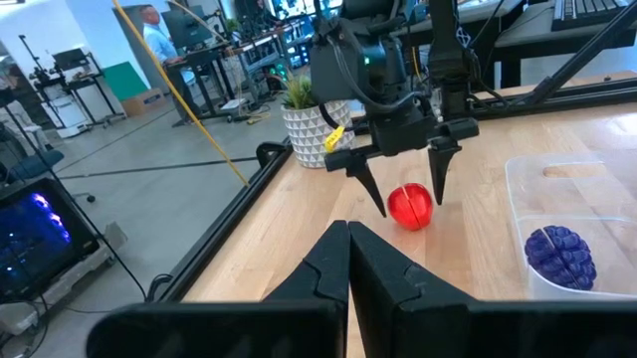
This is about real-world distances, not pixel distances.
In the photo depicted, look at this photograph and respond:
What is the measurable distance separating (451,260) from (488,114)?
403mm

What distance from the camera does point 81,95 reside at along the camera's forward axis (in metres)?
5.13

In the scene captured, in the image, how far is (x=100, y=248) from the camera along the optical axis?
2035 millimetres

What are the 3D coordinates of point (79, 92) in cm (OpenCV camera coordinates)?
(-386.8, -142.4, 509.7)

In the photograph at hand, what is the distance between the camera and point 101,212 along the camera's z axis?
2.83 metres

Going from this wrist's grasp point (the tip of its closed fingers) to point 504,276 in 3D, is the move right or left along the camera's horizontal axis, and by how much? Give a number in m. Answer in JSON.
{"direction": "right", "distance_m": 0.179}

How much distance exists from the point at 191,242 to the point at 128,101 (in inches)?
183.58

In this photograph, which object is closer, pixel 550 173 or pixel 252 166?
pixel 550 173

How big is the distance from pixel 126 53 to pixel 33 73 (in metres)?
1.36

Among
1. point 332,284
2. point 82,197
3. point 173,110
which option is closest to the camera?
point 332,284

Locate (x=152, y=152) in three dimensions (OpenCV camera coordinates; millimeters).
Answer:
(-2098, -366, 3999)

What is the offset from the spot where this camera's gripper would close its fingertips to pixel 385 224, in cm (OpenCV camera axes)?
(7.9, 4.0, 33.7)

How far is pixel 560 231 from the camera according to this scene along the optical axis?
300mm

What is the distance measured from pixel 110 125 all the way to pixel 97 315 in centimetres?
493.2

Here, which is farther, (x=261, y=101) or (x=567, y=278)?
(x=261, y=101)

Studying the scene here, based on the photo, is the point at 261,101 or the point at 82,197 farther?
the point at 261,101

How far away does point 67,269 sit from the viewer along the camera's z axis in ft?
6.16

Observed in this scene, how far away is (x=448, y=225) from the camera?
414 millimetres

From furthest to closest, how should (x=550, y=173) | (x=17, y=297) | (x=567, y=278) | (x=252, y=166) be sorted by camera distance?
(x=252, y=166)
(x=17, y=297)
(x=550, y=173)
(x=567, y=278)

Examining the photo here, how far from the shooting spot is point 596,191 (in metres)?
0.40

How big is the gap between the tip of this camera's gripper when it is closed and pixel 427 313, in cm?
6.3

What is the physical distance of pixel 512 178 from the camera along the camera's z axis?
0.46m

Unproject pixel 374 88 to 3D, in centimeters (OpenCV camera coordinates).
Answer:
(5.5, -9.7, 33.2)

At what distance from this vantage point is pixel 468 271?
0.34 meters

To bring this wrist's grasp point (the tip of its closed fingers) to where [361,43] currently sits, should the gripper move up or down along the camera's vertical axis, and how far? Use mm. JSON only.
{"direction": "up", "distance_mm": 154}

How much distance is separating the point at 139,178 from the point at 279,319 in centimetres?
376.9

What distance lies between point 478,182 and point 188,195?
260.5cm
